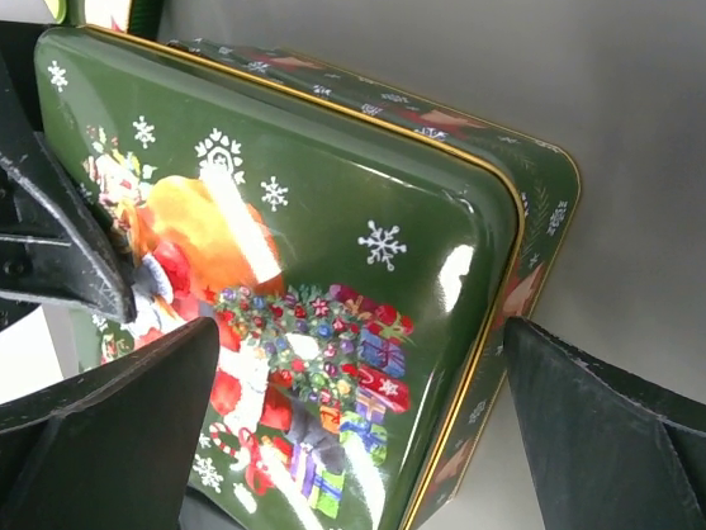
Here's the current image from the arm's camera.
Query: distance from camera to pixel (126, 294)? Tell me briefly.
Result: Its depth is about 165 millimetres.
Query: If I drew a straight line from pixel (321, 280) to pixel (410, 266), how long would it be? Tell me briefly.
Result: Around 27 millimetres, point to point.
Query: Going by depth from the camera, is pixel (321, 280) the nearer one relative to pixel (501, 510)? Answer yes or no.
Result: Yes.
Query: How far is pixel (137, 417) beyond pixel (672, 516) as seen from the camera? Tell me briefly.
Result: 33 millimetres.
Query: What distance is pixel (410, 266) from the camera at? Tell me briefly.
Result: Its depth is about 114 millimetres.
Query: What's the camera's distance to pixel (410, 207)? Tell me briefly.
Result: It's roughly 109 millimetres from the lens.
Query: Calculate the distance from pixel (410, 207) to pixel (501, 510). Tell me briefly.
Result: My estimate is 157 millimetres.
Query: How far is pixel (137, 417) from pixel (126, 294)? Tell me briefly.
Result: I'd say 77 millimetres.
